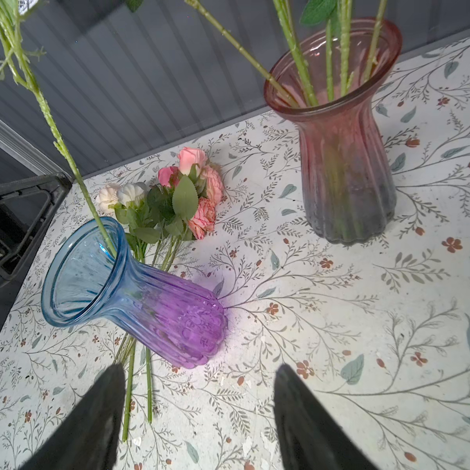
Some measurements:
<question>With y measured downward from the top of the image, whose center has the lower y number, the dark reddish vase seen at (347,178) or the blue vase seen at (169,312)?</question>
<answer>the dark reddish vase</answer>
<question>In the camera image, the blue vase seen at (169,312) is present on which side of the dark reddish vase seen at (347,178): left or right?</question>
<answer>left</answer>
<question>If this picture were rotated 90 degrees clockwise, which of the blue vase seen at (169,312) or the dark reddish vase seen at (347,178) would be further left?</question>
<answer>the blue vase</answer>
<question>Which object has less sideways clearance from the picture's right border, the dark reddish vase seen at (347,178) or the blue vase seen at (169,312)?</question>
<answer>the dark reddish vase</answer>
